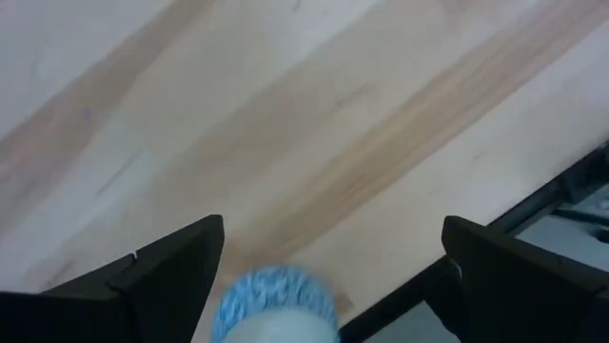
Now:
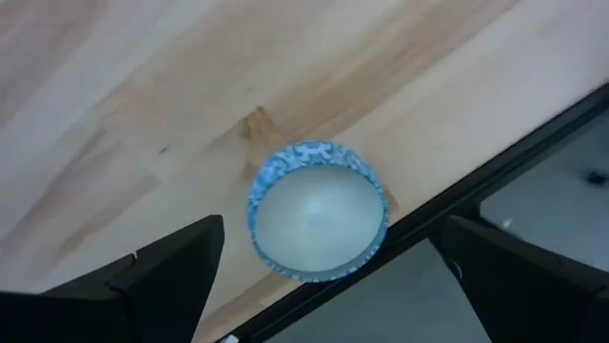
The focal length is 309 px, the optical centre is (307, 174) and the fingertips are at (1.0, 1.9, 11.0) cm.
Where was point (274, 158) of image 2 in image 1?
[235, 293]
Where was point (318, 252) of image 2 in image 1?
out of view
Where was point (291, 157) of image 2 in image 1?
[249, 298]
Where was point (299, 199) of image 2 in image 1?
[256, 338]
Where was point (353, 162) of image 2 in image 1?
[307, 296]
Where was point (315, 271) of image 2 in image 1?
out of view
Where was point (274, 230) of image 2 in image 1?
out of view
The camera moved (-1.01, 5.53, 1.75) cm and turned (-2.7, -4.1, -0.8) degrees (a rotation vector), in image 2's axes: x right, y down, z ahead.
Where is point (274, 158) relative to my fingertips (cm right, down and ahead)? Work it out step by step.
Match in image 1: (235, 293)
Lens distortion: small
With the camera's turn undone = (235, 293) rotated by (2.7, 4.1, 0.8) degrees = (257, 274)
Shift in y = 274 - 158 = 116 px
Pixels from centre = 274 - 174 = 100 px
Depth = (focal length * move down - pixels from centre * move ahead) / shift = (309 * 5.53 - 100 * 1.75) / 116 = (1708.77 - 175) / 116 = 1533.77 / 116 = 13.2 cm
Right of the camera = (x - centre x) * depth / focal length = (274 - 307) * 13.2 / 309 = -1.4 cm
Down from the camera = (y - centre y) * depth / focal length = (158 - 174) * 13.2 / 309 = -0.7 cm
Offset = (right, down, depth) - fingertips = (-1.4, -0.7, 13.2) - (1.0, 1.9, 11.0) = (-2.4, -2.6, 2.2) cm
Is that point where the fingertips would close? no
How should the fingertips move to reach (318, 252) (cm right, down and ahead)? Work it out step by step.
Match in image 1: out of view, so can't triangulate
Depth: about 14.0 cm
Right of the camera = (x - centre x) * depth / focal length = (318 - 307) * 14.0 / 309 = 0.5 cm
Down from the camera = (y - centre y) * depth / focal length = (252 - 174) * 14.0 / 309 = 3.5 cm
Offset = (right, down, depth) - fingertips = (0.5, 3.5, 14.0) - (1.0, 1.9, 11.0) = (-0.5, 1.6, 3.0) cm
Is that point where the fingertips would close? no
